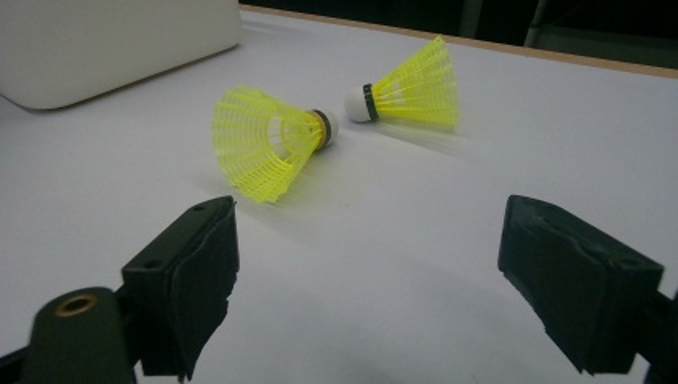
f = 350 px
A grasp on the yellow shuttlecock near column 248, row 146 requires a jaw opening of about 60 mm.
